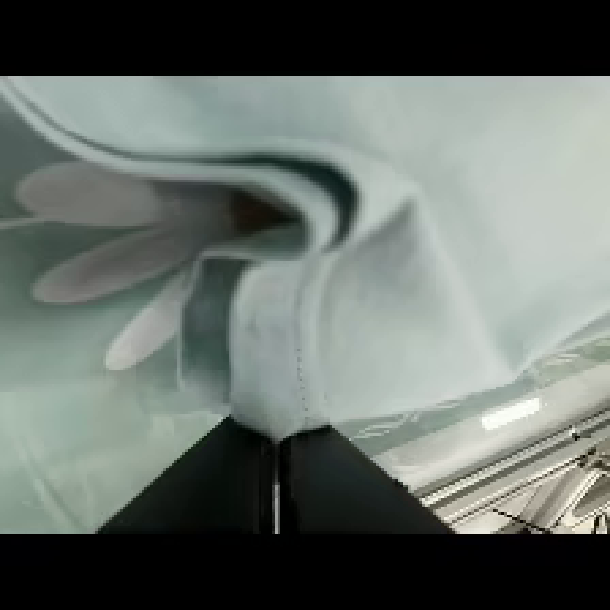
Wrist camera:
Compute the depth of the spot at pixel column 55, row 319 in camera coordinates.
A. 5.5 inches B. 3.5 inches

A

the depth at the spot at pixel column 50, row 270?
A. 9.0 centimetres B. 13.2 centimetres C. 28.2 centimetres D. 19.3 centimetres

B

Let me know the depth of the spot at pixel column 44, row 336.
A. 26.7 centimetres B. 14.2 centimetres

B

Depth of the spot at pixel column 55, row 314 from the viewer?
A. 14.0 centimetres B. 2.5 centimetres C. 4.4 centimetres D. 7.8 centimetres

A

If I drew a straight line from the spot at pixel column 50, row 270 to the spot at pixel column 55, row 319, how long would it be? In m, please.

0.013 metres.

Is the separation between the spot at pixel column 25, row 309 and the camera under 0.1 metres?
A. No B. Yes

A

